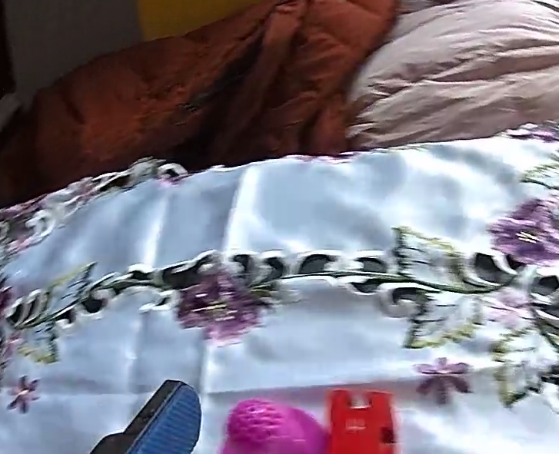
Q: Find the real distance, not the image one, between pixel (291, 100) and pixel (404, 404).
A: around 43.5 cm
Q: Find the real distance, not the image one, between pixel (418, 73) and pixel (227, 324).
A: around 38.2 cm
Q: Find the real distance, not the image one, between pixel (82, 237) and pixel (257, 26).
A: around 42.2 cm
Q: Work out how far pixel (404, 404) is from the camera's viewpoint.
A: around 22.2 cm
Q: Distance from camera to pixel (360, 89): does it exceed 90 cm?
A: no
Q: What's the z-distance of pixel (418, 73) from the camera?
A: around 51.5 cm
